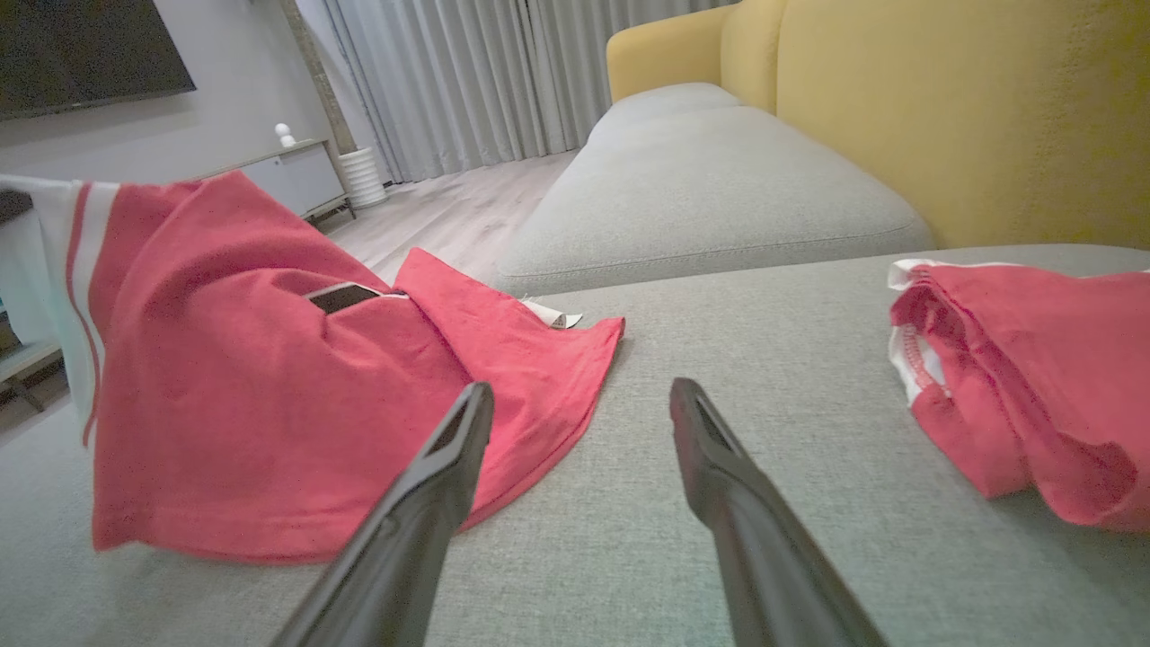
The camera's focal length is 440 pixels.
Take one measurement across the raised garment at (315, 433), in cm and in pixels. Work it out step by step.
True span ≈ 18.0 cm
Edges: (312, 228), (318, 562)
Apparent span = √((318 − 312)² + (562 − 228)²) = 334 px
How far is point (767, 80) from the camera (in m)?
1.322
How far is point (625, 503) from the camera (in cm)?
19.1
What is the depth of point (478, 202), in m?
2.506
